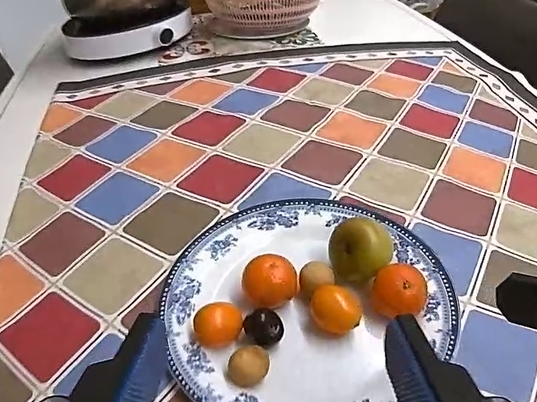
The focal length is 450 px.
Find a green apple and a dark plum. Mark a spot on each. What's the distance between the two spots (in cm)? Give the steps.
Green apple: at (359, 250), depth ≈ 31.6 cm
Dark plum: at (263, 327), depth ≈ 28.4 cm
Difference across the image ≈ 8.3 cm
Depth difference = 31.6 - 28.4 = 3.2 cm
Distance = sqrt(difference across the image^2 + depth difference^2) = sqrt(8.3^2 + 3.2^2) = 8.9 cm
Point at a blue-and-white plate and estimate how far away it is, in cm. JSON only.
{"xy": [317, 398], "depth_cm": 26.2}
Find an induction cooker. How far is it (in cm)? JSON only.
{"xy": [117, 40], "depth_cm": 66.7}
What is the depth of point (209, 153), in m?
0.48
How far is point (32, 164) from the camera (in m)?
0.48
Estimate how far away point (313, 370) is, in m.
0.28
